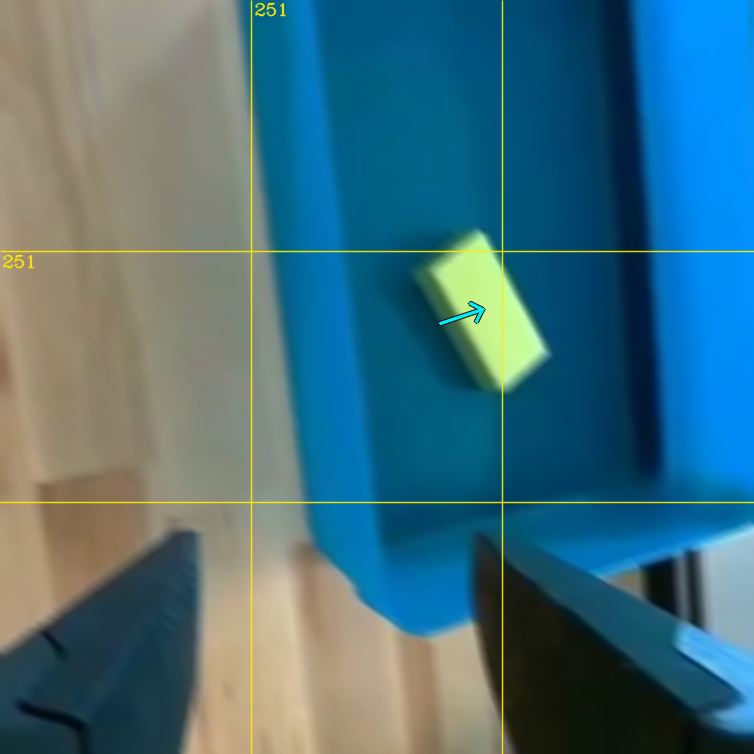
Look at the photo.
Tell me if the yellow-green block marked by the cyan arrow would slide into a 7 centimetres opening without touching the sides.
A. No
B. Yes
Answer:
B
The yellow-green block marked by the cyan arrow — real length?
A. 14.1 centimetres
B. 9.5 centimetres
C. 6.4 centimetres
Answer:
C
